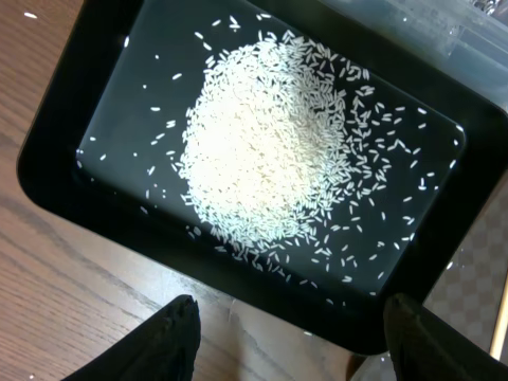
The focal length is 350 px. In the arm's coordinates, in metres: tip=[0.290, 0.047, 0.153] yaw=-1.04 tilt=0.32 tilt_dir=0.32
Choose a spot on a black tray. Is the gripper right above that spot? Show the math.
Black tray: pixel (92, 195)
Spot straight below the gripper: (272, 206)
Offset right in the picture ≈ -0.130 m
Offset up in the picture ≈ 0.008 m
Picture right, in the arm's axes = (cos(yaw), sin(yaw)) = (cos(-1.04), sin(-1.04)) = (0.506, -0.862)
Picture up, in the arm's axes = (-sin(yaw), cos(yaw)) = (0.862, 0.506)
Move = offset right * picture right + offset up * picture up = -0.130 * (0.506, -0.862) + 0.008 * (0.862, 0.506) = (-0.059, 0.116) m
Goal = tip + move = (0.290, 0.047) + (-0.059, 0.116) = (0.231, 0.163) m
Length of the move = sqrt((-0.059)^2 + 0.116^2) = 0.130 m
Lined up (within 0.02 m)? 0.130 >= 0.02, so no
